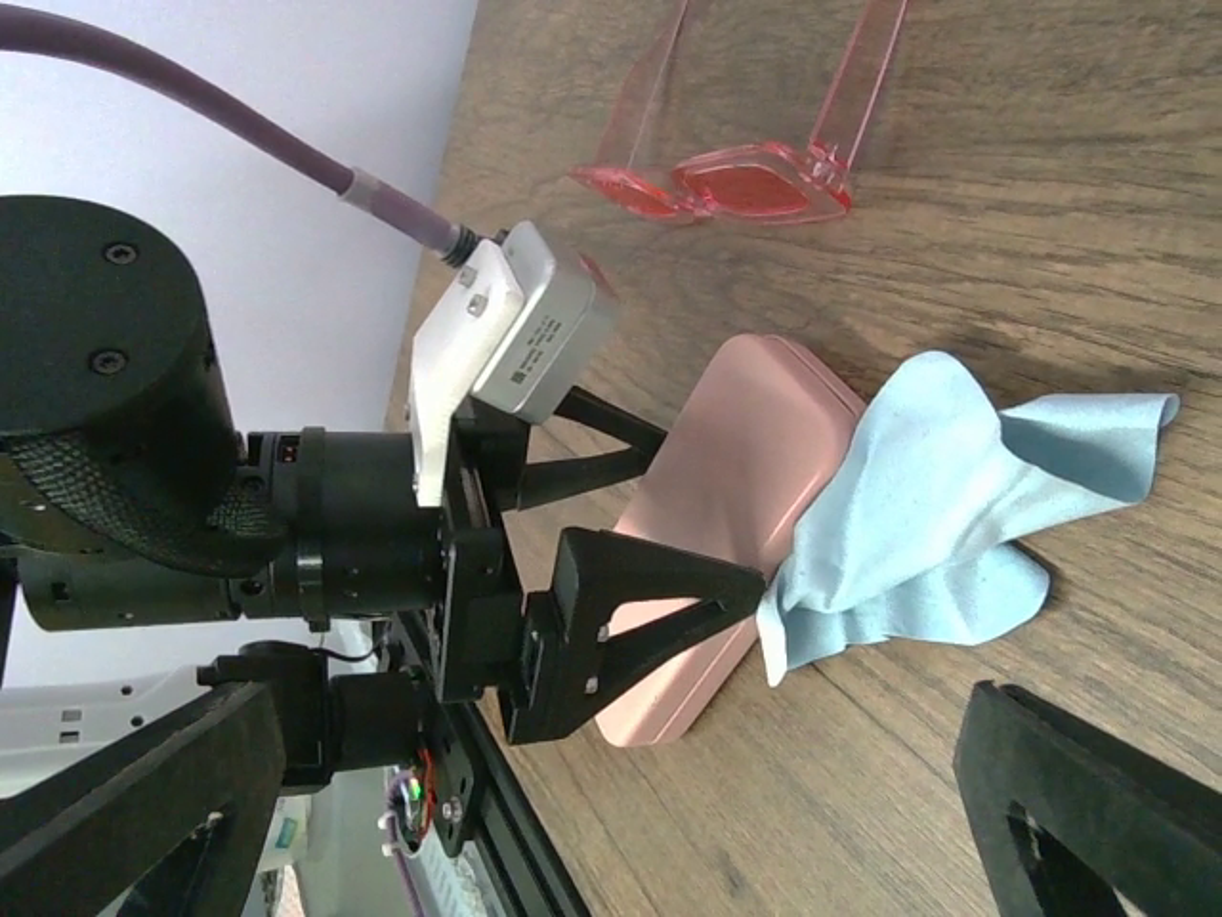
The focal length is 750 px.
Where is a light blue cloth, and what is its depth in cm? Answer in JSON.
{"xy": [944, 478], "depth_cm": 19.4}
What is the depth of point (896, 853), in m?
0.219
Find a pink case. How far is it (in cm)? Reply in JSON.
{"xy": [760, 434], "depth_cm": 24.6}
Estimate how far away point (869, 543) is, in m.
0.220
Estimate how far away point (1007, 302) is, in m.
0.208
